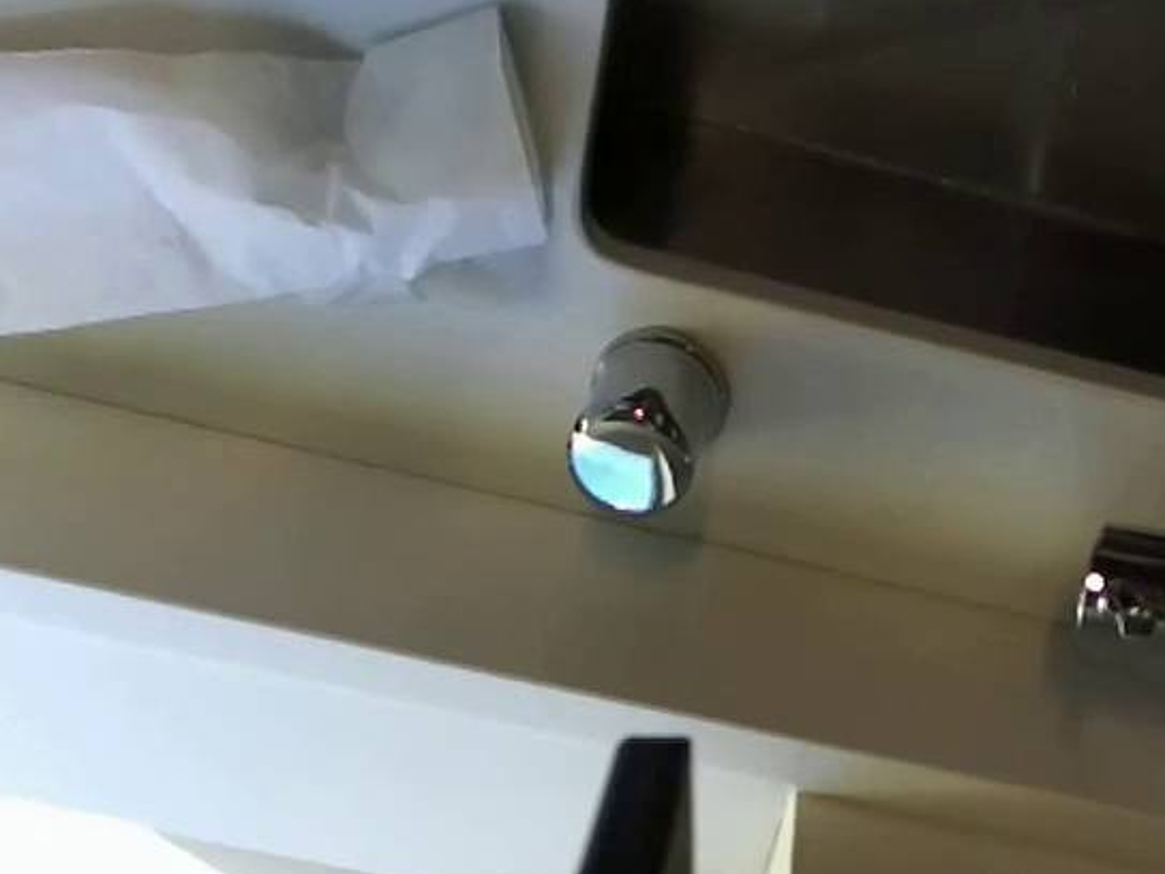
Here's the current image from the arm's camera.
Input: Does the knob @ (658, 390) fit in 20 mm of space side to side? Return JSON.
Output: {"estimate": false}
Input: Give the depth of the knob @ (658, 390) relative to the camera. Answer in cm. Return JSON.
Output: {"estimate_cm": 50.4}
